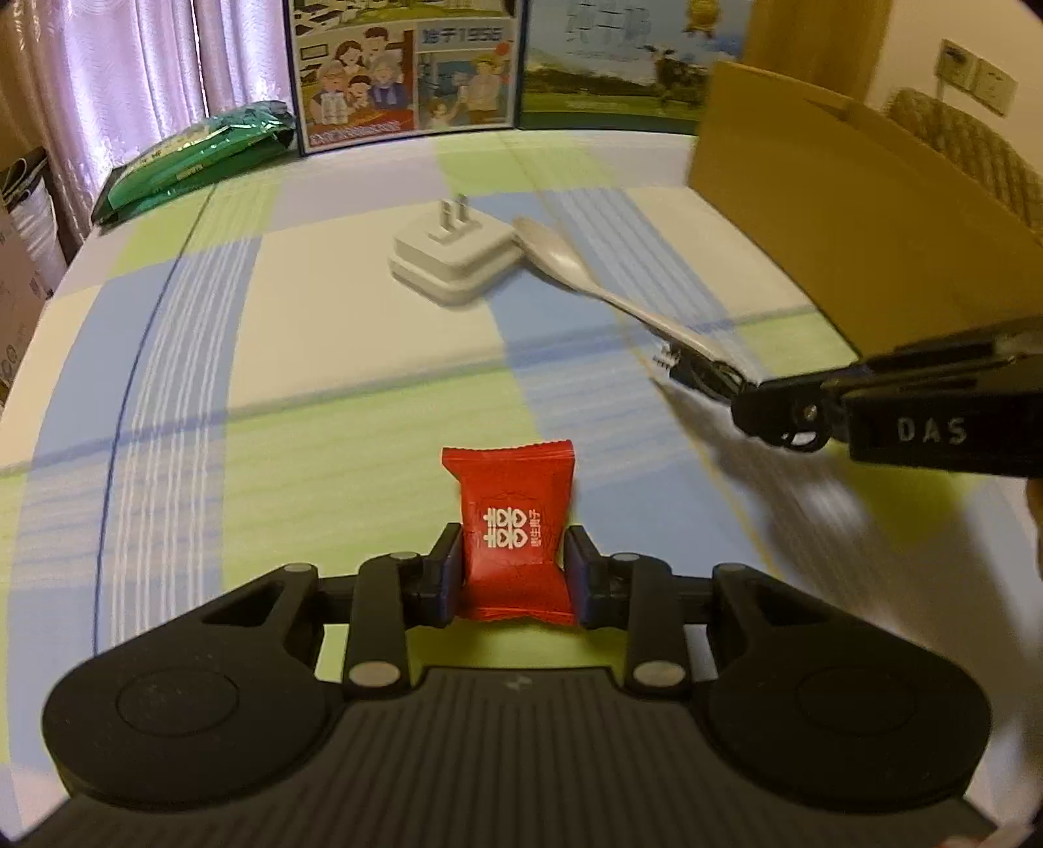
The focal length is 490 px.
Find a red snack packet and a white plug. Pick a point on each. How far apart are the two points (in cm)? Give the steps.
Red snack packet: at (515, 493), depth ≈ 15.3 cm
White plug: at (454, 251), depth ≈ 25.4 cm
Offset across the image ≈ 11.9 cm
Depth offset = 25.4 − 15.3 = 10.1 cm
Distance = √(offset across the image² + depth offset²) = √(11.9² + 10.1²) = 15.6 cm
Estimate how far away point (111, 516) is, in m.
0.17
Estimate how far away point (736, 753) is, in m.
0.04
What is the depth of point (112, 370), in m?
0.22
